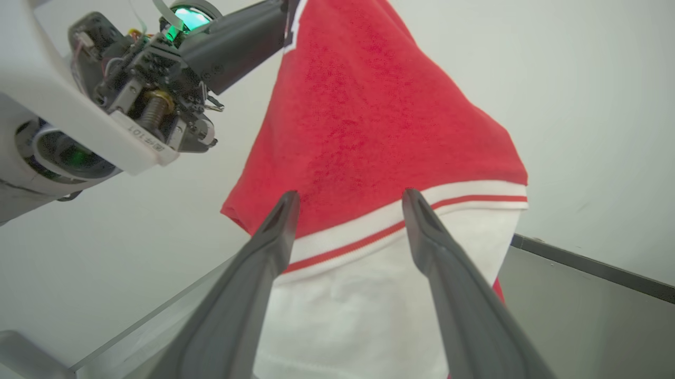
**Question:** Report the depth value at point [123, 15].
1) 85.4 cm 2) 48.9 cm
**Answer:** 2

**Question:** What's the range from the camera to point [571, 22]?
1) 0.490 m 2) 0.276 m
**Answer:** 1

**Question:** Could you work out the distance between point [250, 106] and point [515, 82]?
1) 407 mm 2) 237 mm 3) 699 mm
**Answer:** 3

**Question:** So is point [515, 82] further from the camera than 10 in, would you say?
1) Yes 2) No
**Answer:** 1

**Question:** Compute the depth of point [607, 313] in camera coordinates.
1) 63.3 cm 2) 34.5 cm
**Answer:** 1

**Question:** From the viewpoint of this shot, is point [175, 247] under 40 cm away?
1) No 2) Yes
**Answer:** 1

